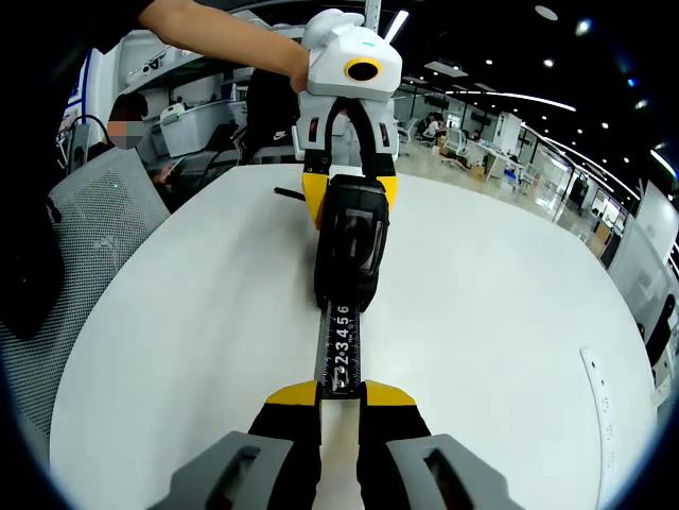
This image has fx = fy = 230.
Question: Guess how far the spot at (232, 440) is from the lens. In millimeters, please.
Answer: Close to 48 millimeters.

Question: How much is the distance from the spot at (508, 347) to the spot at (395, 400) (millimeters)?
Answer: Around 153 millimeters.

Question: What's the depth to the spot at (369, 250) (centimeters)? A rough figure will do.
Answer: 14 centimeters, roughly.

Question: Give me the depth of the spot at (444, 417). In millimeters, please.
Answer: About 117 millimeters.

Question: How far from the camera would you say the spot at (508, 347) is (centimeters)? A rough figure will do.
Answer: 16 centimeters or so.

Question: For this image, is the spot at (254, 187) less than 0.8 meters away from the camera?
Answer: yep

